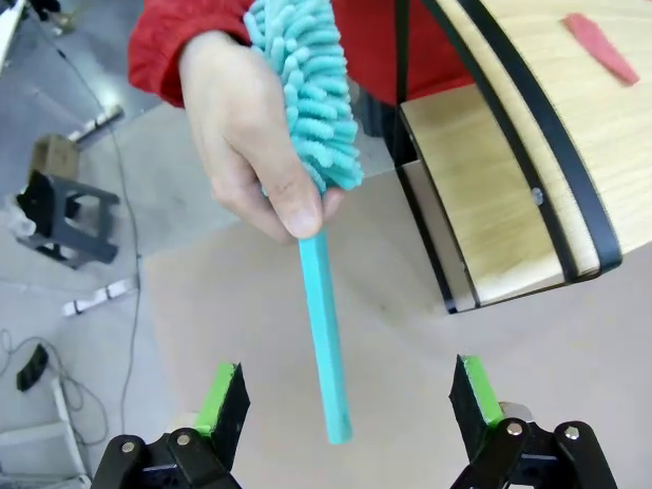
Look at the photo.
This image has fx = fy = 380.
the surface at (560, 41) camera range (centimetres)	14.1
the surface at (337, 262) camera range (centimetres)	48.5
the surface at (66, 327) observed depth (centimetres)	155.9
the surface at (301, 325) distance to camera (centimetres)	47.4
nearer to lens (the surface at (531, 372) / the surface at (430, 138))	surface at (430, 138)
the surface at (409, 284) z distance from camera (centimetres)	46.3
